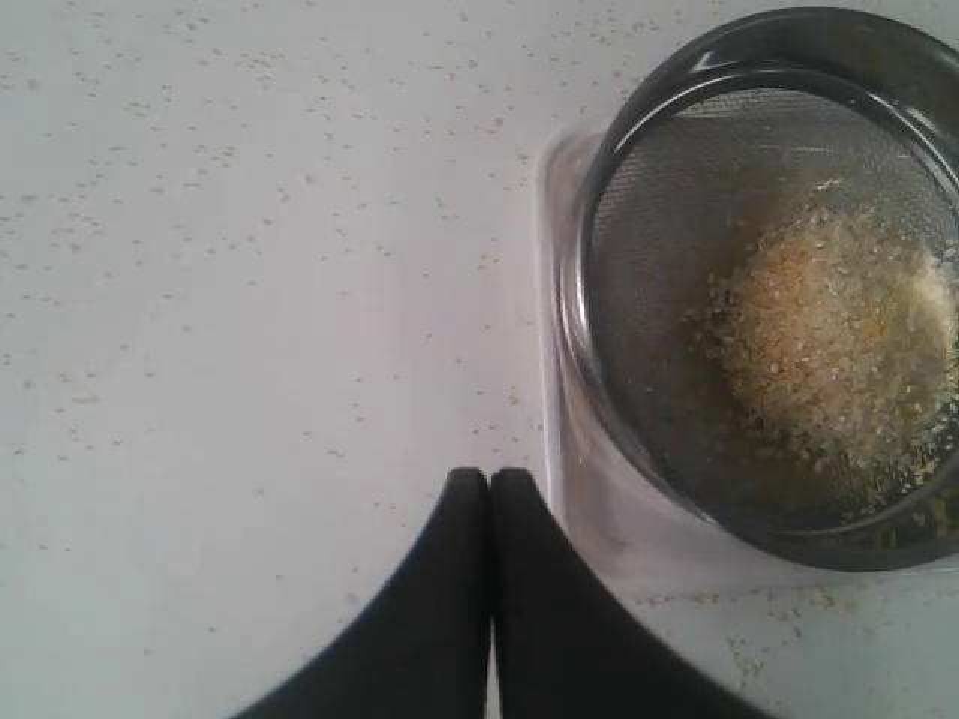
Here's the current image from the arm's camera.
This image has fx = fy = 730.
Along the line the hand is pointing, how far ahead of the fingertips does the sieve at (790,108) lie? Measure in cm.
roughly 24.2 cm
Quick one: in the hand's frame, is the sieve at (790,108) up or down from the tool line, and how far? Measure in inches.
up 1.8 in
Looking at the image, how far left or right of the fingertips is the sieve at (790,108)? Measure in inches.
right 5.4 in
